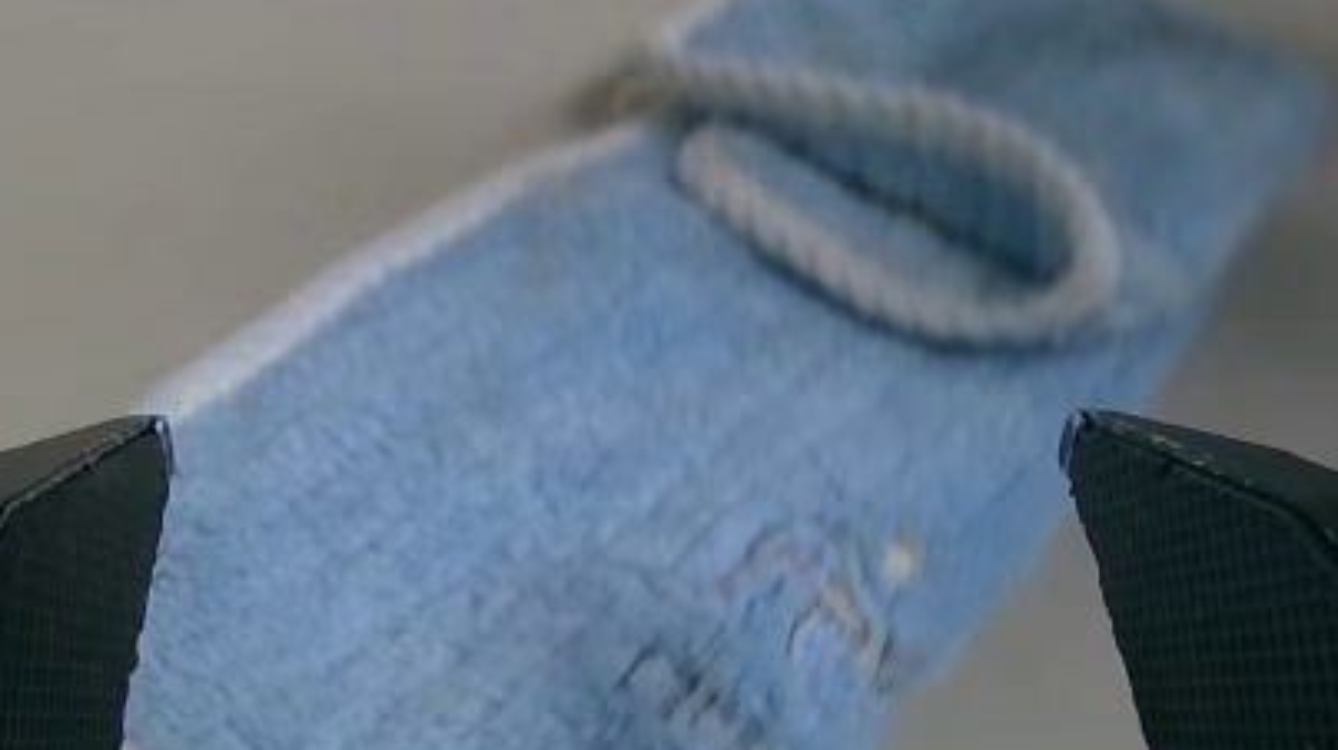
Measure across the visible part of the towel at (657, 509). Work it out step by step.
Actual size ~ 11.0 cm
Edges: (320, 279), (914, 686)
Apparent size = sqrt((914 - 320)**2 + (686 - 279)**2) = 720 px
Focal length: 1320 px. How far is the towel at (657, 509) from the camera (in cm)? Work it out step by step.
Distance = focal length * actual size / apparent size = 1320 * 11.0 / 720 = 20.2 cm
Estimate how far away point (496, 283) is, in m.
0.225
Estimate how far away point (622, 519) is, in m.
0.183
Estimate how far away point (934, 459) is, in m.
0.208
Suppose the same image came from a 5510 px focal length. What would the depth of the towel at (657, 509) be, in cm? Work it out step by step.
Distance = focal length * actual size / apparent size = 5510 * 11.0 / 720 = 84.2 cm
